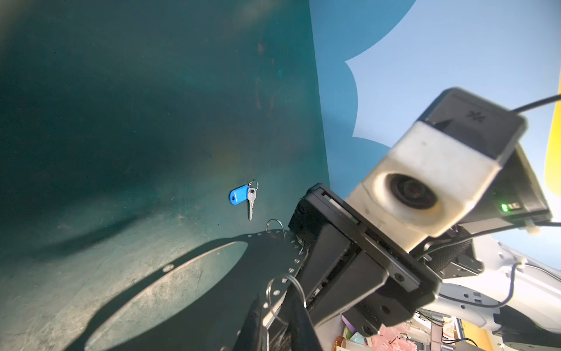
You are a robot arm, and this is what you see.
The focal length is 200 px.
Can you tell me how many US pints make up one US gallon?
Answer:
There are 8 US pints in one US gallon.
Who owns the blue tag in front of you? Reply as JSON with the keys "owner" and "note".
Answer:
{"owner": null, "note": "I can't tell who owns the blue tag from the photo."}
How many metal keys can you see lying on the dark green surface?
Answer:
I can see one metal key on the surface.
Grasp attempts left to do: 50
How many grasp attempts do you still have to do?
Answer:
I still have 50 grasp attempts to do.
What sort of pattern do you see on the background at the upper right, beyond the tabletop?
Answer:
Rounded, cloud-like shapes in shades of blue
Give me the fingertip distance to the blue tag @ column 242, row 196.
Answer:
244mm
